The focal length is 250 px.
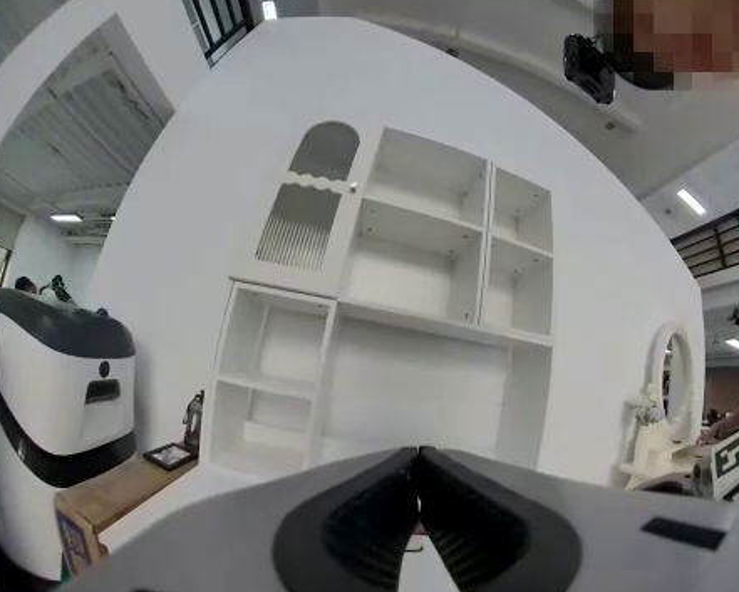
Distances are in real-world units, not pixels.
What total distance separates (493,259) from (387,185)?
530mm

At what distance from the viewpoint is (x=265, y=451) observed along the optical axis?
2.305ft

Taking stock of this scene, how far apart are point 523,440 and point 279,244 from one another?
0.997 meters

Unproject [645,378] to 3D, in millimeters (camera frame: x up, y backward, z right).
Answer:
(-425, -859, 1532)

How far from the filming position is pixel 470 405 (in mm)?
865

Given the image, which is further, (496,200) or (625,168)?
(625,168)

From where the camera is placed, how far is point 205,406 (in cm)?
58.1

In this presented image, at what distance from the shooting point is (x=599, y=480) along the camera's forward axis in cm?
73.6

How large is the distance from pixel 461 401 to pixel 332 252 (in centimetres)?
71.2

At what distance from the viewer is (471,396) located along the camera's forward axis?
874 mm

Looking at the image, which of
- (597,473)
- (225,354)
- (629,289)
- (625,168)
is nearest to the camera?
(225,354)

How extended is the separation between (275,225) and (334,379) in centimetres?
54.9

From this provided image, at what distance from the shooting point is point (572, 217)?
1.065m

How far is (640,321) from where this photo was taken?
939mm

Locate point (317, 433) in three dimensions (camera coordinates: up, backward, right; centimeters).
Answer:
(-38.7, -66.3, -15.9)

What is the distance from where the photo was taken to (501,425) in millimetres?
827

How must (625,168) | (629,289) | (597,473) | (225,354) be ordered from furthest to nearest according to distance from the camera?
(625,168) → (629,289) → (597,473) → (225,354)

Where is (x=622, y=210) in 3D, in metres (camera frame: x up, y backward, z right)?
(0.624, -1.134, 1.603)

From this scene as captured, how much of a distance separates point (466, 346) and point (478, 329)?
276 mm

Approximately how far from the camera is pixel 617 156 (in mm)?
3055

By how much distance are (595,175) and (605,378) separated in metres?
1.302

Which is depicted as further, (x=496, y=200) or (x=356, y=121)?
(x=496, y=200)

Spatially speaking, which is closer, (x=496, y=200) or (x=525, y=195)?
(x=525, y=195)
